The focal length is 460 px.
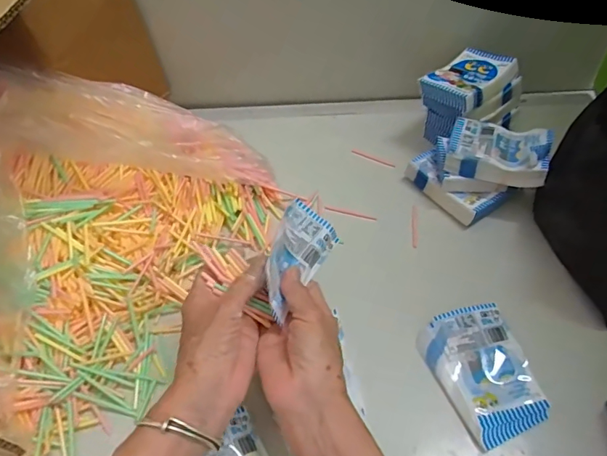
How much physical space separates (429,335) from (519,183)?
0.202 metres

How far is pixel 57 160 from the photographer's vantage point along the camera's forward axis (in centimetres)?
53.9

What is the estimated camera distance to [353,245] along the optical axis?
1.782ft

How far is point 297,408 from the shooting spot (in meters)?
0.318

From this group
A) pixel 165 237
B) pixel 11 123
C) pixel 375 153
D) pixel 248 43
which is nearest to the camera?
pixel 11 123

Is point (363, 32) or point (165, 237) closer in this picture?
point (165, 237)

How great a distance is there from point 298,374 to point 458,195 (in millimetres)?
308

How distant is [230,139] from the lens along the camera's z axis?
0.556m

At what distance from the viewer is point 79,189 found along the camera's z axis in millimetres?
534

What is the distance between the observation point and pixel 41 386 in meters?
0.420

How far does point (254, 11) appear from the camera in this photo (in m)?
0.790

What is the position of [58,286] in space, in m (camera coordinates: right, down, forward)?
(-0.246, 0.059, 0.458)

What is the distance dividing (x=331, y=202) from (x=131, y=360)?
0.287 meters

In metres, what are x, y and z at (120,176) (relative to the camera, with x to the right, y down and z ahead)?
(-0.223, -0.063, 0.557)

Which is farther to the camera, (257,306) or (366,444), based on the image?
(257,306)

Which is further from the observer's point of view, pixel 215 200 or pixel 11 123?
pixel 215 200

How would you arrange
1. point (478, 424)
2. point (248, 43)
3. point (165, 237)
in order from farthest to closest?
1. point (248, 43)
2. point (165, 237)
3. point (478, 424)

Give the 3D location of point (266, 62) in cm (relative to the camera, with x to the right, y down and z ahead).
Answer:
(-6.8, -29.8, 82.4)

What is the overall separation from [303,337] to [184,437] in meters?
0.106

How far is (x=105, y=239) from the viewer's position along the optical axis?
19.71 inches

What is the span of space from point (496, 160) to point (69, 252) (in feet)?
1.529

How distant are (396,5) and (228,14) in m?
0.309

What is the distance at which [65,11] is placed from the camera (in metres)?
0.528
